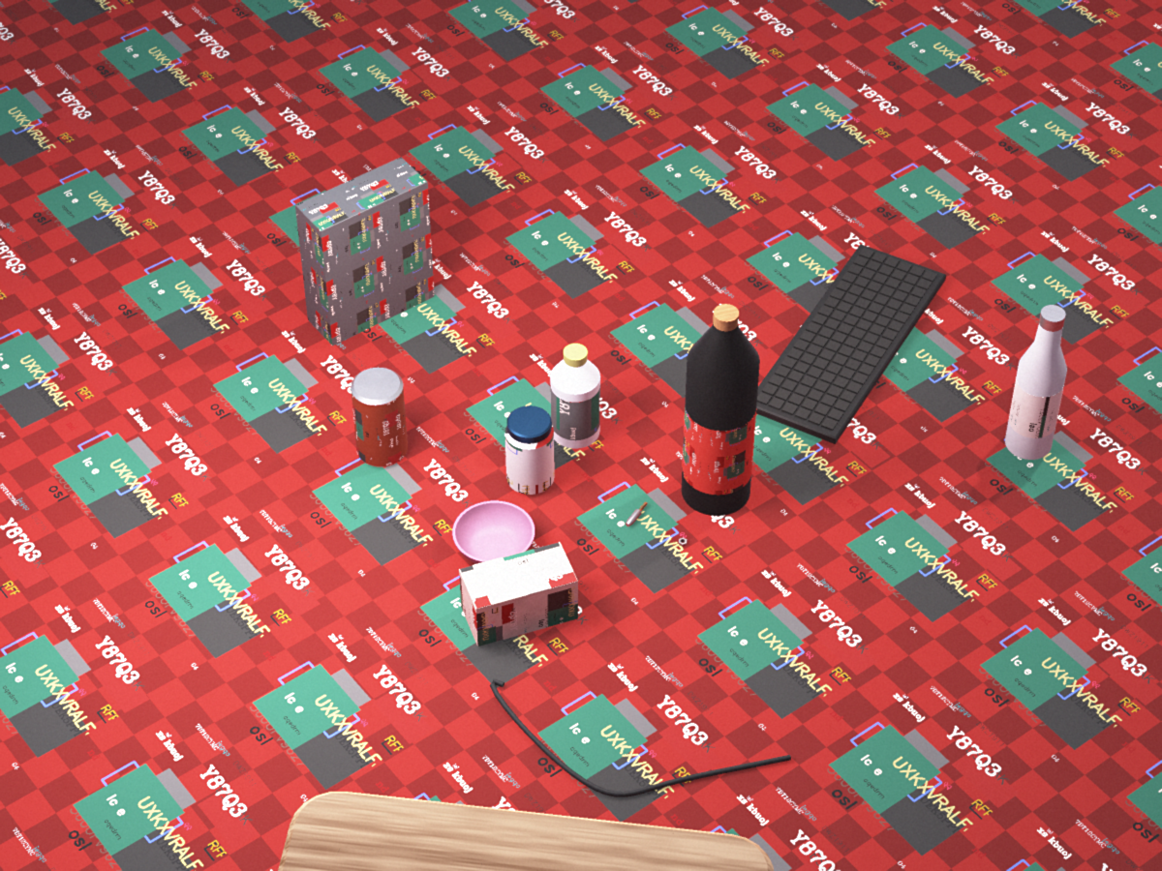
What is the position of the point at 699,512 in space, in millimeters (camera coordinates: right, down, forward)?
(149, 97, 3102)

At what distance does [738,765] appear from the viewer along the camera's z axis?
2825 mm

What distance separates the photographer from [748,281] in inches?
133.78

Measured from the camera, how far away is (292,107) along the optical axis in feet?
12.00

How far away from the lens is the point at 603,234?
3464mm

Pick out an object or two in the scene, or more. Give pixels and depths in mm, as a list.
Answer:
- box [519, 593]: 2916 mm
- can [379, 416]: 3084 mm

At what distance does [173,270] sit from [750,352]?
0.91 metres

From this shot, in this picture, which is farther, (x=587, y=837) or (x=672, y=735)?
(x=672, y=735)

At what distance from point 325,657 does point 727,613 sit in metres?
0.49

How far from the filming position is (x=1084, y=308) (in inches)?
132.31

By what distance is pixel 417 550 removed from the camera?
305.9 centimetres

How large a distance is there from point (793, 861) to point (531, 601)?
0.45 metres

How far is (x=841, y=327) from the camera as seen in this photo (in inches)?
130.30

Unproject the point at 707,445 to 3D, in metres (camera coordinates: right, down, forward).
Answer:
(0.154, 0.012, 3.009)

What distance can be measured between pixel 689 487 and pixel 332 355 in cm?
54.3

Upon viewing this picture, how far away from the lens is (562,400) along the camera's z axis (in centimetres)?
312.1

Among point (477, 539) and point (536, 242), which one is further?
point (536, 242)

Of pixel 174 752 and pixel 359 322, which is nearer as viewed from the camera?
pixel 174 752
